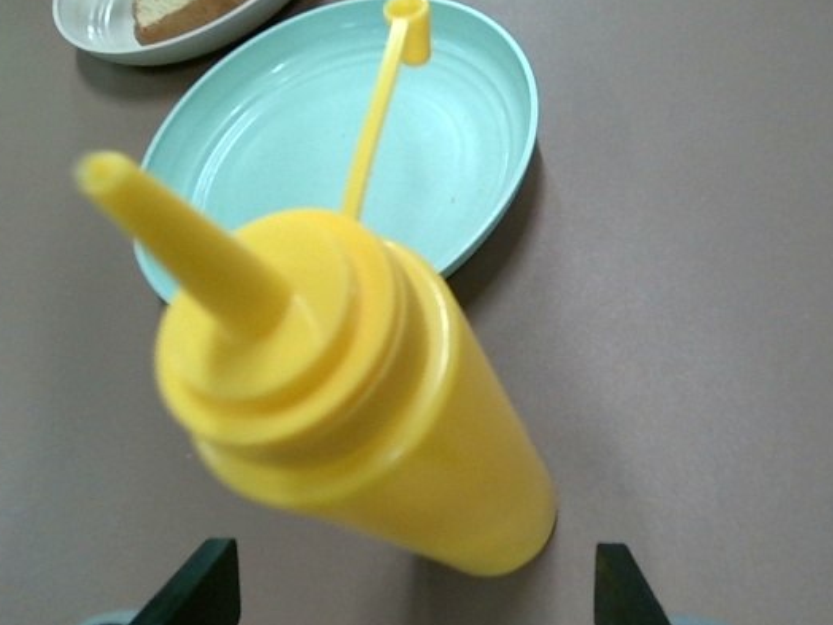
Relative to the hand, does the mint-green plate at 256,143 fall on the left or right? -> left
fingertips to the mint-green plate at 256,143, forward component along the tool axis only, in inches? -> 6.9 inches
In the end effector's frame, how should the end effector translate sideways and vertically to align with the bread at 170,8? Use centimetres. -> left 16.8 centimetres and up 23.4 centimetres
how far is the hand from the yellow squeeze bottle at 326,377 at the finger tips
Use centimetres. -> 10.0 centimetres
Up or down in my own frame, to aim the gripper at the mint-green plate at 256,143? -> up
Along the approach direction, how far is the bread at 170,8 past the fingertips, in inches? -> 9.6 inches
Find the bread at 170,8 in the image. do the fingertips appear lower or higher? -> lower
